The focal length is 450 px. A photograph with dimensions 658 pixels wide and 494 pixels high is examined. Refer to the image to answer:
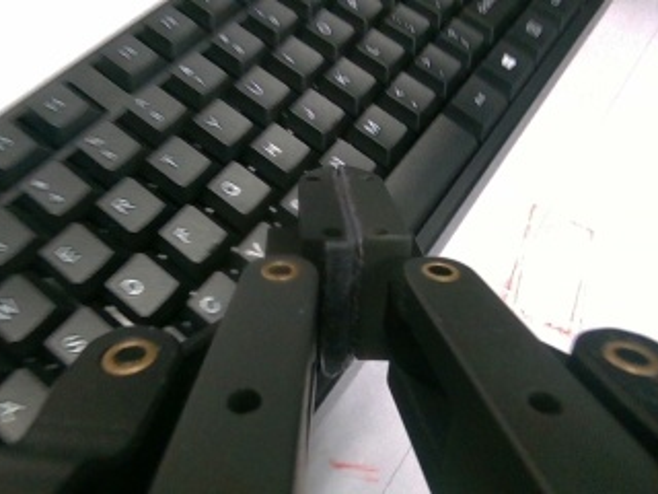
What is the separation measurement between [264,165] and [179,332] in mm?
56

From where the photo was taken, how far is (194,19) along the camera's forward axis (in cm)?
15.6

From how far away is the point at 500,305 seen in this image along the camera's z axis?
0.237ft

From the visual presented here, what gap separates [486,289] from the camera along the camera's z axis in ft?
0.251

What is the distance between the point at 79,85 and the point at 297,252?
0.102 m

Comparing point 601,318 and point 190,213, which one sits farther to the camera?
point 601,318

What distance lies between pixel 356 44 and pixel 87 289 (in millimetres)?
125

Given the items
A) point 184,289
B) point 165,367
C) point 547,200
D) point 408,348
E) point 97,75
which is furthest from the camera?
point 547,200

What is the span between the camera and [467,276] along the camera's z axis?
80 millimetres

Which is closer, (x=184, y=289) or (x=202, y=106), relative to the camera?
(x=184, y=289)

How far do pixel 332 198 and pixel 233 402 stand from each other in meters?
0.055

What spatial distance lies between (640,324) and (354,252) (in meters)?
0.117

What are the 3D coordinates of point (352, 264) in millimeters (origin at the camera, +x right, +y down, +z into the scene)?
(4, 3, 86)

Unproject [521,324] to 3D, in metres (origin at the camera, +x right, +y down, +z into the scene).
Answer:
(0.029, 0.012, 0.068)

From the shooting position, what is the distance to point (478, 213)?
15.8 cm

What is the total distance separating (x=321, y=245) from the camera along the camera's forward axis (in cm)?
8.5

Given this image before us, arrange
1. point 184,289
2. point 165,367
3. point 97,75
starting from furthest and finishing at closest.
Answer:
point 97,75 > point 184,289 > point 165,367

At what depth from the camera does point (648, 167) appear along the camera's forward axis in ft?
0.586

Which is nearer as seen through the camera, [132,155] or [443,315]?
[443,315]

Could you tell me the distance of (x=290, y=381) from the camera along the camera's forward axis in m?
0.056

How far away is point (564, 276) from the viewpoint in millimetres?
152

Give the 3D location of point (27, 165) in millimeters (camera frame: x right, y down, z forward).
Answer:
(-88, -24, 124)
